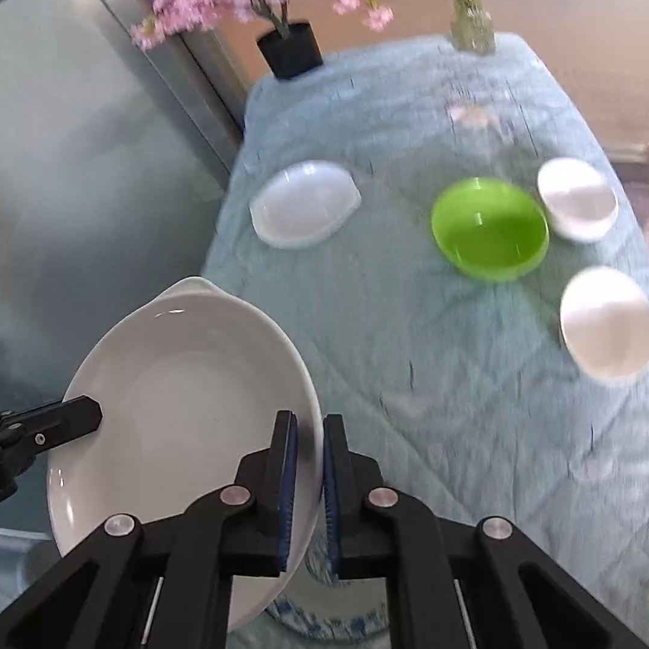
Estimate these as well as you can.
How about the smaller white oval dish near (x=304, y=202), does it exceed 300 mm across? Write 1 for yes and 0 for no.

0

Could you check which is nearer to the camera, the large white oval dish near (x=184, y=389) or the smaller white oval dish near (x=304, y=202)?

The large white oval dish

the green bowl vs the table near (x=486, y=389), which is further away

The green bowl

Length of the straight line joining the smaller white oval dish near (x=304, y=202) and the blue-patterned plate near (x=333, y=615)?

504 mm

